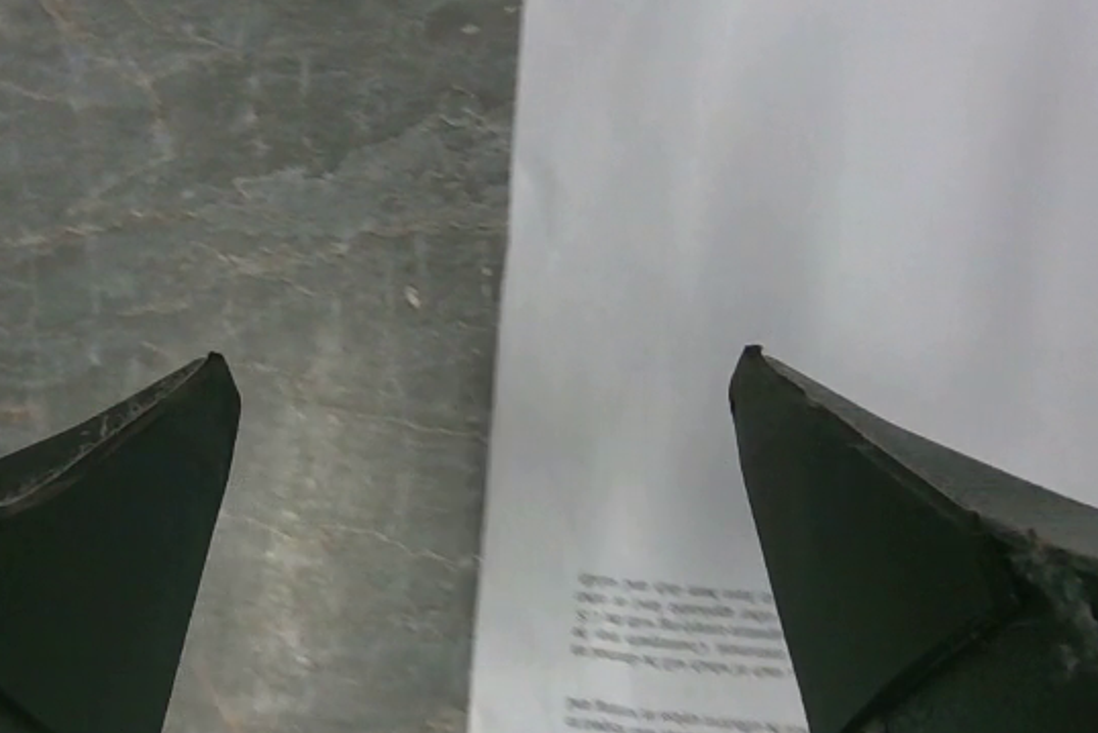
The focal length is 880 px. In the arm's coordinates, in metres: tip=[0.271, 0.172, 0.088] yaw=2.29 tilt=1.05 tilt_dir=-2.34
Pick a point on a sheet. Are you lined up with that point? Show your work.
Sheet: pixel (937, 119)
Going straight down, the gripper lands at: (531, 389)
Error right in the picture ≈ 0.103 m
Error up in the picture ≈ 0.066 m
Picture right, in the arm's axes = (cos(yaw), sin(yaw)) = (cos(2.29), sin(2.29)) = (-0.659, 0.752)
Picture up, in the arm's axes = (-sin(yaw), cos(yaw)) = (-0.752, -0.659)
Move = error right · picture right + error up · picture up = 0.103 · (-0.659, 0.752) + 0.066 · (-0.752, -0.659) = (-0.118, 0.034) m
New position = tip + move = (0.271, 0.172) + (-0.118, 0.034) = (0.153, 0.206) m
Length of the move = √((-0.118)² + 0.034²) = 0.123 m
Lined up (within 0.02 m)? 0.123 ≥ 0.02, so no
